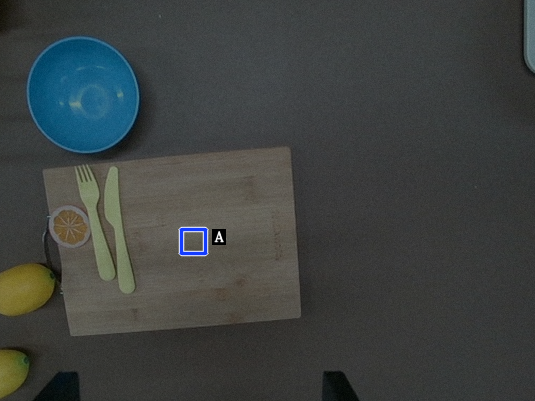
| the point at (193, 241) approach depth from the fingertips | 15.7 in |
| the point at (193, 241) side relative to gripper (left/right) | left |
